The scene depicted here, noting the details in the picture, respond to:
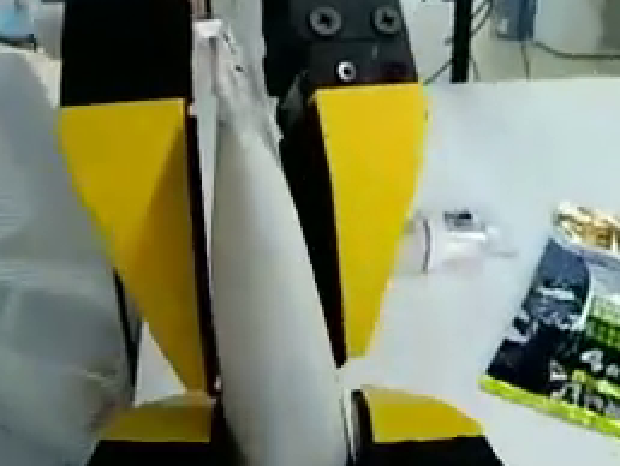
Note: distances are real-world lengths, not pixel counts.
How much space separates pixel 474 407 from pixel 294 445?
19.1 cm

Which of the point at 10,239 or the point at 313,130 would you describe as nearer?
the point at 313,130

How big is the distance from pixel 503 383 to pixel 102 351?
8.88 inches

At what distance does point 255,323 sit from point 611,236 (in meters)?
0.364

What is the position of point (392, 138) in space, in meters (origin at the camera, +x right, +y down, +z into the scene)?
(0.014, -0.016, 0.086)

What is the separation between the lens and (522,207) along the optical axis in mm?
392

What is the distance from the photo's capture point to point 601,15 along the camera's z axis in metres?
3.109

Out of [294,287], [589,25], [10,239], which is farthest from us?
[589,25]

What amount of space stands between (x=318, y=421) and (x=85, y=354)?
232 millimetres

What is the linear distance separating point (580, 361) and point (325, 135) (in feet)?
0.794

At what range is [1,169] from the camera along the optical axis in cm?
25.9

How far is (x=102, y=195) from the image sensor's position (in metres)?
0.074

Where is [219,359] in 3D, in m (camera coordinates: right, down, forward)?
(-0.014, 0.021, 0.081)

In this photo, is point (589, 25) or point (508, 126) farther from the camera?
point (589, 25)

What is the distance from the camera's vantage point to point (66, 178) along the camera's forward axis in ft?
1.010

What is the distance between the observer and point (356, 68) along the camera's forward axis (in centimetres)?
8.6

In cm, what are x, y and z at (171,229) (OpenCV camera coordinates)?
(-2.1, 0.0, 7.6)

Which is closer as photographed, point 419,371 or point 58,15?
point 58,15

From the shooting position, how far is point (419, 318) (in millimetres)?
298

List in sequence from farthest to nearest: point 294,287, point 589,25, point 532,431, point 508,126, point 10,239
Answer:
point 589,25
point 508,126
point 10,239
point 532,431
point 294,287

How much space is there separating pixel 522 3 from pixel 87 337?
13.528ft

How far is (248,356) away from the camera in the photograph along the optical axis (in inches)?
3.00

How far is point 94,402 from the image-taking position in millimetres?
253
